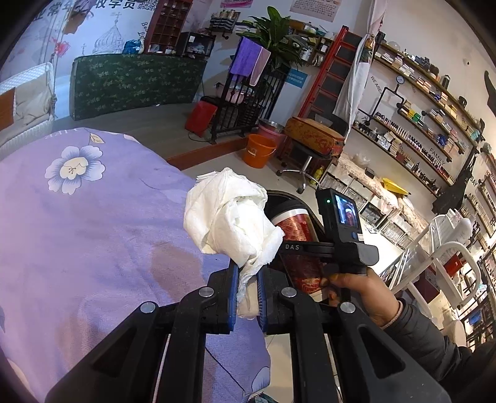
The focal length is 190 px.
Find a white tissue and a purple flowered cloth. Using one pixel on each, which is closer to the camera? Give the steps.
White tissue: pixel (226, 220), depth ≈ 10.5 cm
Purple flowered cloth: pixel (95, 241), depth ≈ 17.1 cm
Compare the depths: 10.5 < 17.1
Answer: white tissue
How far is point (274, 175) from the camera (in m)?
1.872
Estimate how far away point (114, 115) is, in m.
1.566
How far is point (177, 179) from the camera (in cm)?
30.3
